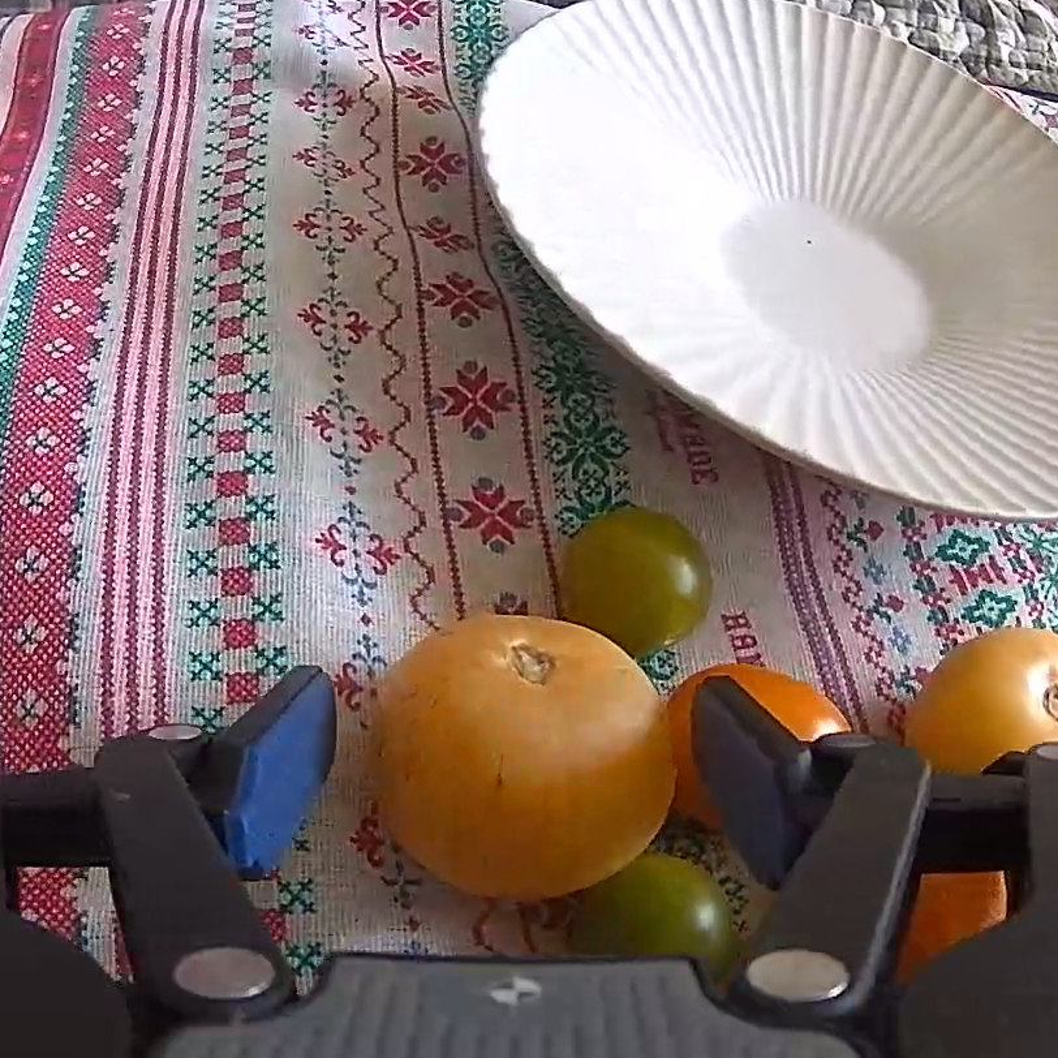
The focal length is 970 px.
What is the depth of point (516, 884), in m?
0.141
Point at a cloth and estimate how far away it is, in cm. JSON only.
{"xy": [60, 379], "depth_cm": 20.2}
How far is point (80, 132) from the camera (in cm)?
25.7
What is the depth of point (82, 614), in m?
0.171
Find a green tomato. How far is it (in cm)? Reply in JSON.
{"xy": [632, 567], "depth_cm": 18.5}
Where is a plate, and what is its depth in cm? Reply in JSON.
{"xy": [813, 226], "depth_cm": 28.2}
